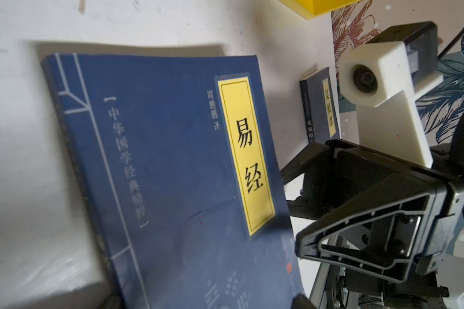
Suppose the shelved navy book at column 165, row 122 is moved to where the yellow label at column 235, row 92 now sits. Which way does it go in the image, right or left?
Answer: Right
If the shelved navy book at column 165, row 122 and the yellow label at column 235, row 92 were packed in a box in reverse order from how the photo shows them, which side would the shelved navy book at column 165, row 122 be on, left or right?
Answer: Right
